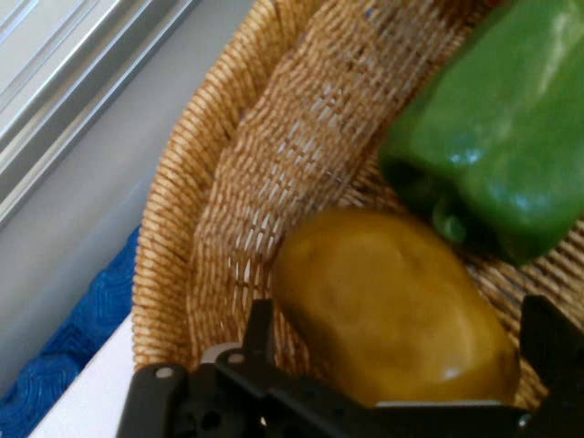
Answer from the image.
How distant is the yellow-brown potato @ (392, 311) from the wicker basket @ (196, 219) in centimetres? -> Close to 7.3 centimetres.
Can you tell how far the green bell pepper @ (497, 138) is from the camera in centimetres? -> 16.4 centimetres, roughly.
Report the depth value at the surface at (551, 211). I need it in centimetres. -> I'd estimate 16.3 centimetres.
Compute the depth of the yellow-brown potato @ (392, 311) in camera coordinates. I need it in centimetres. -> I'd say 16.7 centimetres.
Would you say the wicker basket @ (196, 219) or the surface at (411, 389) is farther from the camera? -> That would be the wicker basket @ (196, 219).
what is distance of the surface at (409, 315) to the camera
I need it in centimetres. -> The depth is 16.5 centimetres.
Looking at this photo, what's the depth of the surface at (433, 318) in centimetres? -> 16.3 centimetres or so.
